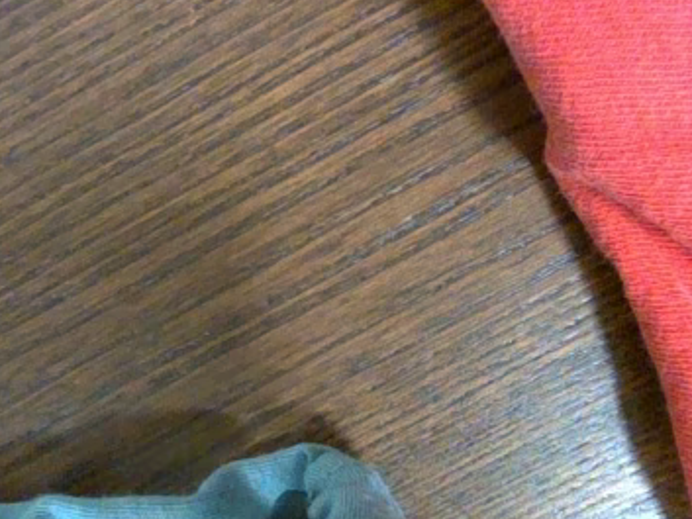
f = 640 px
depth reading for the point at (87, 269) - 9.4 centimetres
the point at (469, 104) depth (from camera) - 9.3 centimetres
range to the point at (363, 320) - 9.4 centimetres
the point at (185, 508) depth value - 9.3 centimetres
depth at the point at (122, 136) - 9.4 centimetres
